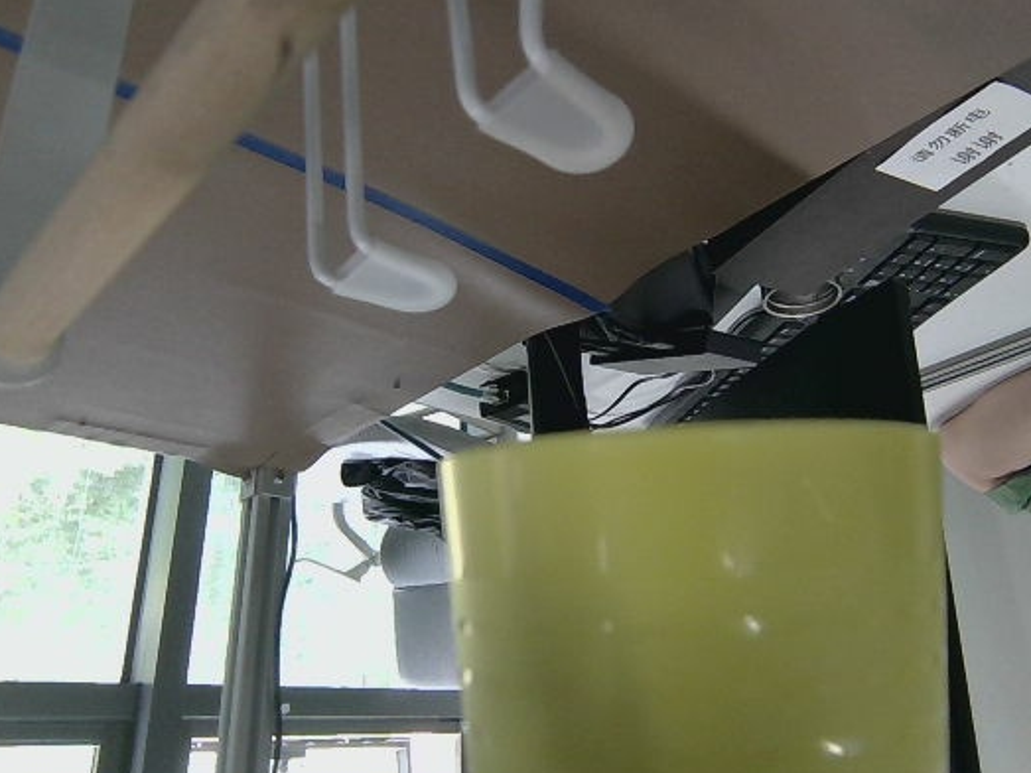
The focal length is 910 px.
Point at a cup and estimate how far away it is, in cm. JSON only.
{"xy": [696, 608], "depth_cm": 10.9}
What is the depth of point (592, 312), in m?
0.533
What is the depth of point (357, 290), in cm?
20.2
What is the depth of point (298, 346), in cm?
56.1
